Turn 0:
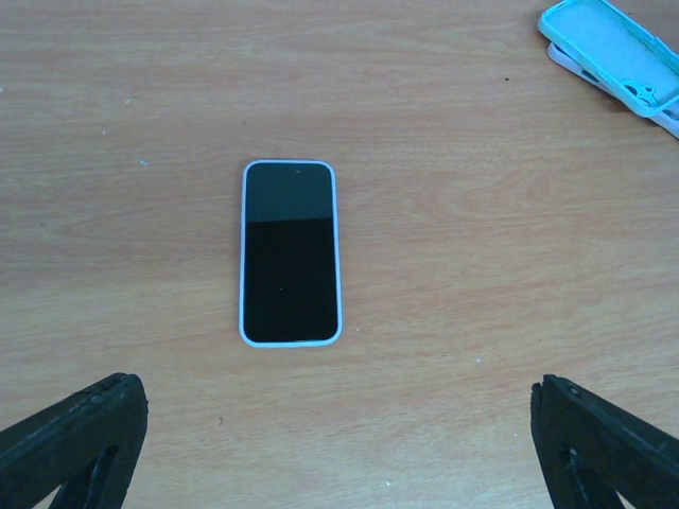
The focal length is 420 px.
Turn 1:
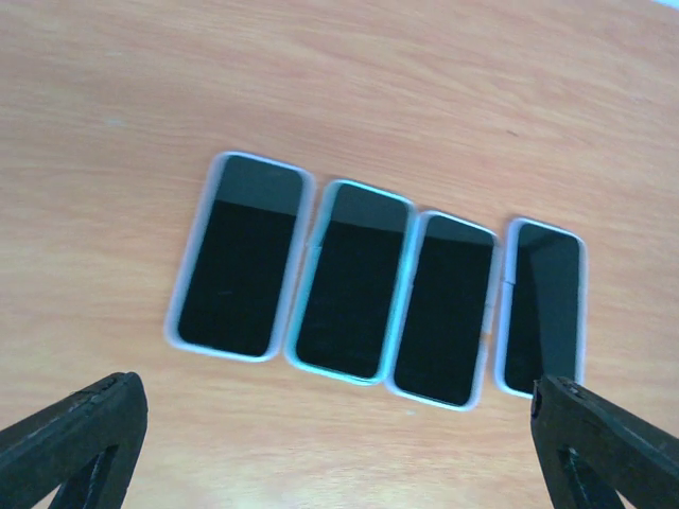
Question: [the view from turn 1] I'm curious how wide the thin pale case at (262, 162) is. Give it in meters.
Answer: 0.082

